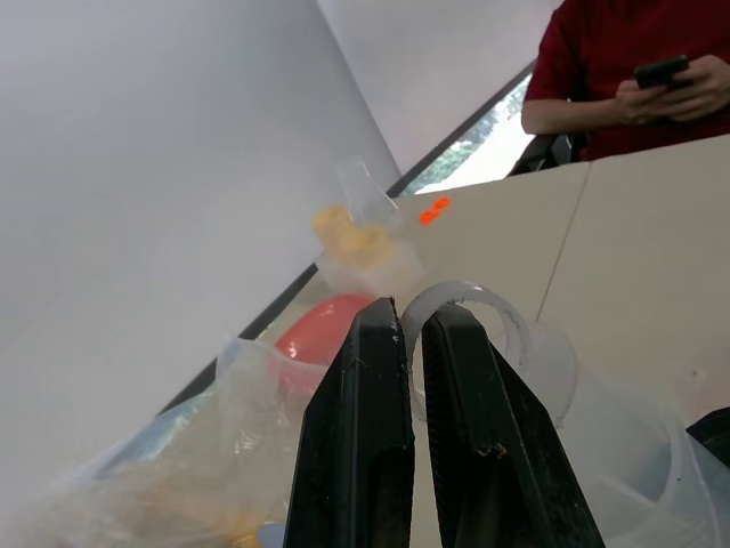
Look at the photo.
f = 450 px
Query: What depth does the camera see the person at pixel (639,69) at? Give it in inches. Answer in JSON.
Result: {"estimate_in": 30.1}
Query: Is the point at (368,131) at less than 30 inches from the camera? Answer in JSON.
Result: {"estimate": false}
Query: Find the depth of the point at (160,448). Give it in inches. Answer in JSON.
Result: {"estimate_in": 16.8}
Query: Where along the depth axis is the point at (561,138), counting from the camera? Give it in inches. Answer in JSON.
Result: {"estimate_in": 42.4}
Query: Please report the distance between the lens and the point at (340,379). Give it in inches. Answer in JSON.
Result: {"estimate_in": 2.8}
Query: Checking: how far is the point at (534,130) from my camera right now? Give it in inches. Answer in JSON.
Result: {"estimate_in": 41.9}
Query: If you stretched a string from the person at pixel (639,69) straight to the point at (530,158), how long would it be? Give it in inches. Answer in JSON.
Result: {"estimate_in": 10.9}
